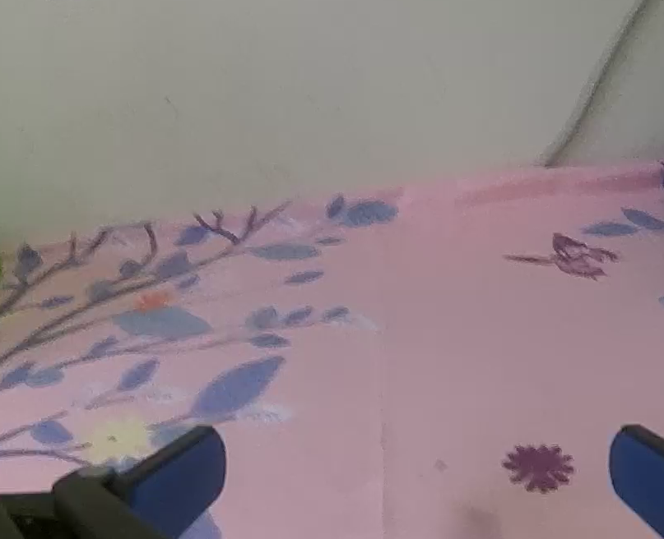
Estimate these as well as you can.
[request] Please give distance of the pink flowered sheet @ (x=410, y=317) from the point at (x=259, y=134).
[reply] 21.0 cm
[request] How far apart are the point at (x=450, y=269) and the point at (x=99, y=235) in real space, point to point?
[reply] 28.9 cm
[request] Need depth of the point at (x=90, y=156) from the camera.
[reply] 45.9 cm
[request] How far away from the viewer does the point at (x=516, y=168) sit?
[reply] 47.3 cm
